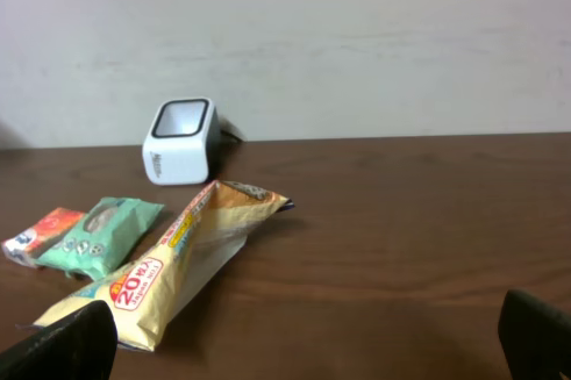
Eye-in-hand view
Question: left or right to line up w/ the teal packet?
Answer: left

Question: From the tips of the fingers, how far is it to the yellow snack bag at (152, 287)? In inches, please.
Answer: approximately 7.2 inches

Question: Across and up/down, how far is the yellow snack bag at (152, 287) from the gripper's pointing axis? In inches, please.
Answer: 3.8 inches left / 3.5 inches down

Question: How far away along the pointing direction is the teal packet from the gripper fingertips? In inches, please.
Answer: approximately 9.1 inches

